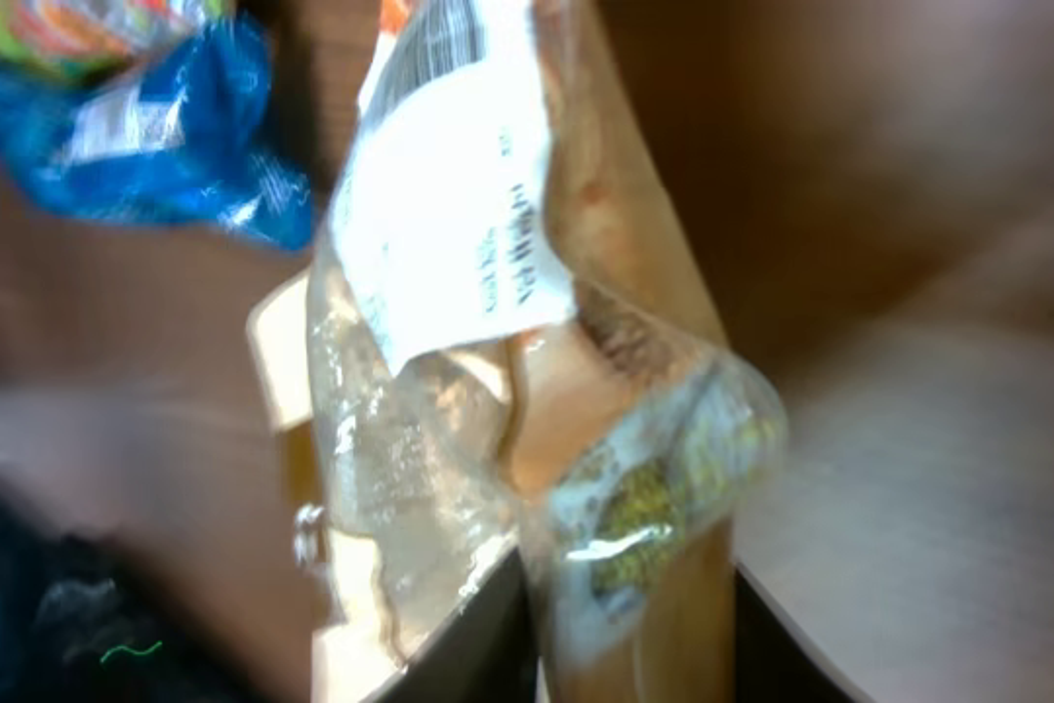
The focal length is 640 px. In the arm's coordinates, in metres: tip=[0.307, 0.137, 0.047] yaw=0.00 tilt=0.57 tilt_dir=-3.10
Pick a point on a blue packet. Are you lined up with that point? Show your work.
Blue packet: at (139, 153)
Spot straight below the gripper: (761, 412)
Offset right in the picture ≈ -0.193 m
Offset up in the picture ≈ 0.041 m
Picture right, in the arm's axes = (cos(yaw), sin(yaw)) = (cos(0.00), sin(0.00)) = (1.000, 0.000)
Picture up, in the arm's axes = (-sin(yaw), cos(yaw)) = (0.000, 1.000)
Move = offset right * picture right + offset up * picture up = -0.193 * (1.000, 0.000) + 0.041 * (0.000, 1.000) = (-0.193, 0.041) m
Goal = tip + move = (0.307, 0.137) + (-0.193, 0.041) = (0.114, 0.178) m
Length of the move = sqrt((-0.193)^2 + 0.041^2) = 0.197 m
Lined up (within 0.02 m)? 0.197 >= 0.02, so no
